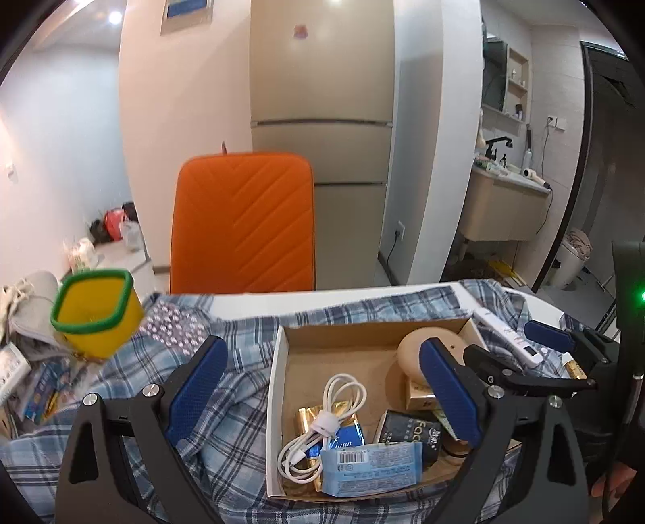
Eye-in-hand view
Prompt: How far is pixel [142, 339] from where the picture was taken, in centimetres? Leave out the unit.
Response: 23.9

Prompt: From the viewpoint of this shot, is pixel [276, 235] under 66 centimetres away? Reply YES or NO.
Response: YES

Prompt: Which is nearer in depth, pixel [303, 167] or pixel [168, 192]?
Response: pixel [303, 167]

